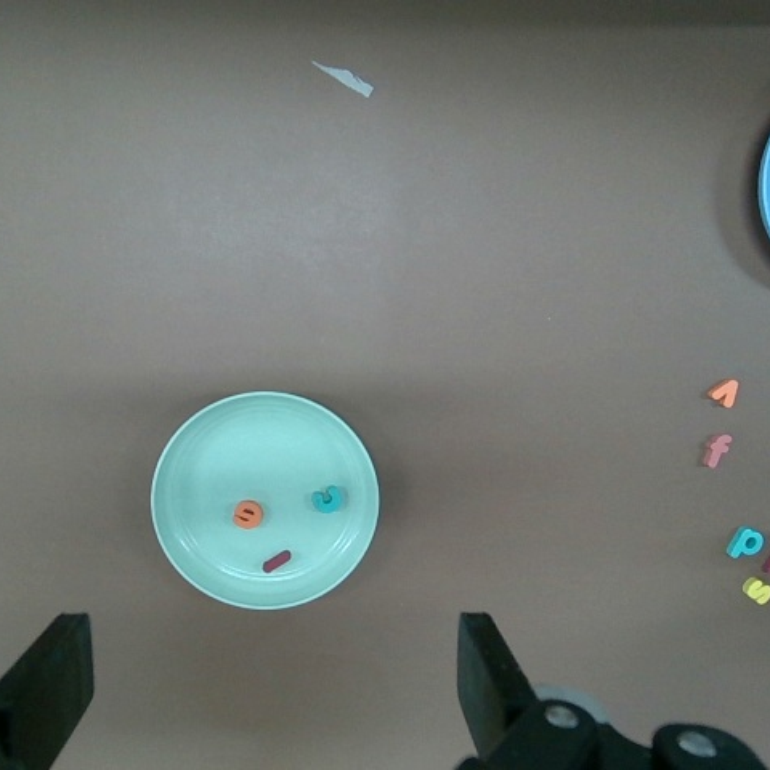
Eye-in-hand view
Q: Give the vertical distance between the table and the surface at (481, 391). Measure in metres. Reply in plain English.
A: Measured up from the table, the surface at (481, 391) is at 0.00 metres.
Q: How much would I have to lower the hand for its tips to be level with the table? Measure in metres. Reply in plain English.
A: The fingertips are 0.39 metres off the table.
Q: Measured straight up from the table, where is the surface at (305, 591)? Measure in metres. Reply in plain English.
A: Relative to the table, the height of the surface at (305, 591) is 0.02 metres.
